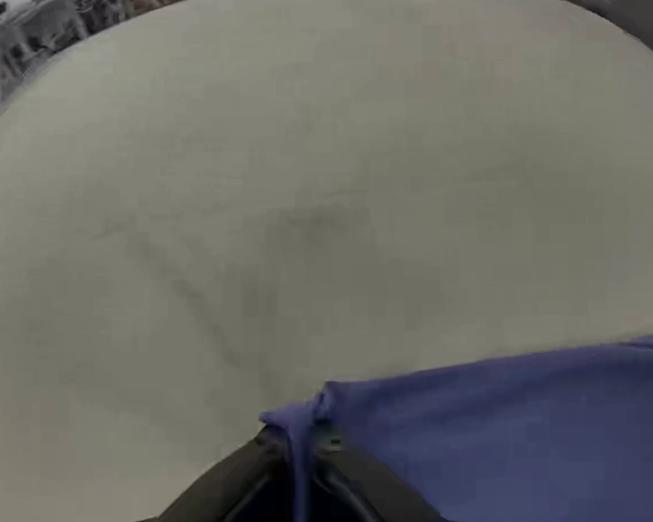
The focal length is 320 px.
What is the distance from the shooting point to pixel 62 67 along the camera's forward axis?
523 millimetres

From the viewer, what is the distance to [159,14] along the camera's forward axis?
0.624m

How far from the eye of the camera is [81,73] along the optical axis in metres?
0.434

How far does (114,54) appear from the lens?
45.4cm

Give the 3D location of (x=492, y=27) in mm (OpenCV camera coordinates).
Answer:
(273, -374, 390)

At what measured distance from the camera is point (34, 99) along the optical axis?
423mm

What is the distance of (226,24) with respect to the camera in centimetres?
42.7

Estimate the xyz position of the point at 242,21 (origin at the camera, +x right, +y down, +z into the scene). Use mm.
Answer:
(-127, -396, 427)

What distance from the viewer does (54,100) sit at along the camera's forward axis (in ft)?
1.237

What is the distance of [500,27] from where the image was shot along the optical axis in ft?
1.287

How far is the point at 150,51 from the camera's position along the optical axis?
40.7 cm

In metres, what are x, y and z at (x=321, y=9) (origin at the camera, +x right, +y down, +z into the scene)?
(0.002, -0.407, 0.424)
